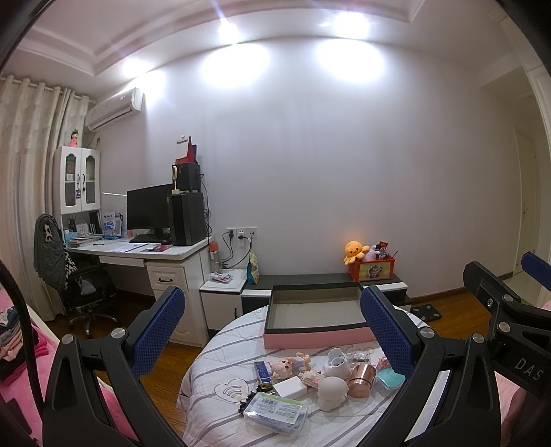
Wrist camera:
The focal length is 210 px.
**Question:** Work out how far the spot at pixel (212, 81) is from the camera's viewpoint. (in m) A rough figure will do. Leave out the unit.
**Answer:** 1.5

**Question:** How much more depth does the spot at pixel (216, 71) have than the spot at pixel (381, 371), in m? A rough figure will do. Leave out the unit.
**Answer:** 1.2

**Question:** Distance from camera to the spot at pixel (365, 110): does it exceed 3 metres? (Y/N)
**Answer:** N

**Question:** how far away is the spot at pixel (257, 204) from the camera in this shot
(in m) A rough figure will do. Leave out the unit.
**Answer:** 1.6

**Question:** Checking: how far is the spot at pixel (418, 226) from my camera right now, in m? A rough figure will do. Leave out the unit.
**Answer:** 1.5

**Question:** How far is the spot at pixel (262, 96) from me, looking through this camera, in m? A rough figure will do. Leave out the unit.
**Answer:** 1.5

